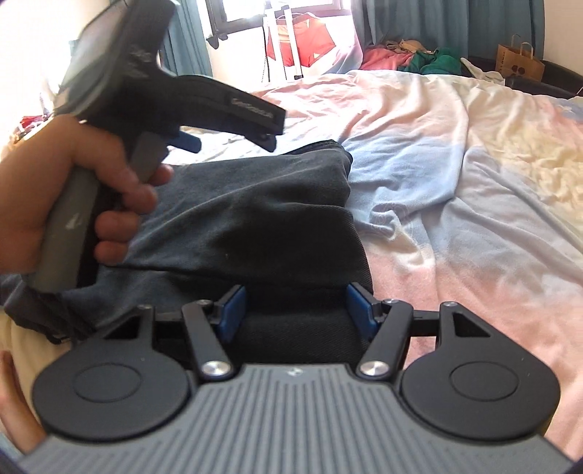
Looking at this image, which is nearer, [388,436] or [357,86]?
[388,436]

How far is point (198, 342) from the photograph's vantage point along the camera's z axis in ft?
0.22

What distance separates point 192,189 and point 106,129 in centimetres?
17.0

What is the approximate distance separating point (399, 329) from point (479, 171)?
301mm

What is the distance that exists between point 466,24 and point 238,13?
1486 mm

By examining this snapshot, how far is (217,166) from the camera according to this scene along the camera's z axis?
295 millimetres

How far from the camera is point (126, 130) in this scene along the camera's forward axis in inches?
4.56

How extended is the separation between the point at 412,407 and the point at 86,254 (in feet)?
0.51

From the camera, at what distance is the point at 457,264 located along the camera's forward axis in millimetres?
196

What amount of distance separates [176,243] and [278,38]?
117.8cm

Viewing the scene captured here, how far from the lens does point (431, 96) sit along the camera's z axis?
1.604 ft

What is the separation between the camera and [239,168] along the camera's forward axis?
0.28 metres

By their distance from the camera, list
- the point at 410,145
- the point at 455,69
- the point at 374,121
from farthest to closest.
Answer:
the point at 455,69, the point at 374,121, the point at 410,145

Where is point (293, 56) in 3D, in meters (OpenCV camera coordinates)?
(-0.018, -0.865, 1.194)

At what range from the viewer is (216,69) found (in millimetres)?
1573

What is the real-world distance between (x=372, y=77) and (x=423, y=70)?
70.6cm

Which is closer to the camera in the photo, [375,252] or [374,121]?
[375,252]

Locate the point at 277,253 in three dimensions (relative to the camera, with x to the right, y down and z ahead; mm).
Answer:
(-12, 16, 166)

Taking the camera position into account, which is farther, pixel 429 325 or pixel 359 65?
pixel 359 65

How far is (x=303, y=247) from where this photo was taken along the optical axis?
0.544ft

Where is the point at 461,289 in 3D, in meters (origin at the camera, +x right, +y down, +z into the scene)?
(0.128, 0.049, 0.180)

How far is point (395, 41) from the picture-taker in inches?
48.12

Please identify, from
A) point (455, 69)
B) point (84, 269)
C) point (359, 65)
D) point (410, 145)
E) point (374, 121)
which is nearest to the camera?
point (84, 269)
